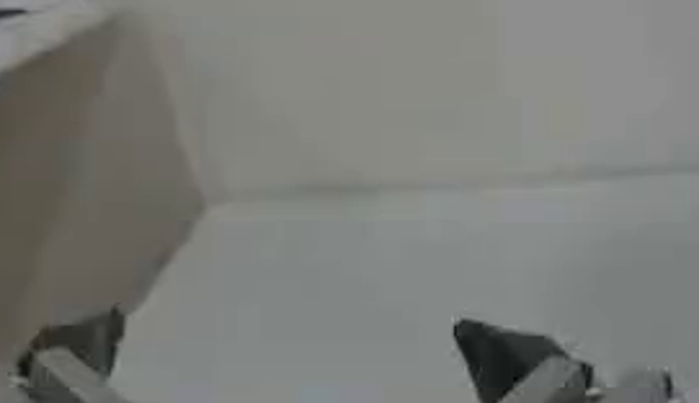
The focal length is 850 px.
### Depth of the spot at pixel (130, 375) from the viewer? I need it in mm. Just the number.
563

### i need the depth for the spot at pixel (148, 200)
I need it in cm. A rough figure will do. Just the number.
83

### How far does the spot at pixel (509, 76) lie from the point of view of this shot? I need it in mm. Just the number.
751

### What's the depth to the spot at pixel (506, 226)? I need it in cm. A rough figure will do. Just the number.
69

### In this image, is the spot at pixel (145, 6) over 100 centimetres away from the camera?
No

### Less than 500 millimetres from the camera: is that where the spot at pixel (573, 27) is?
No

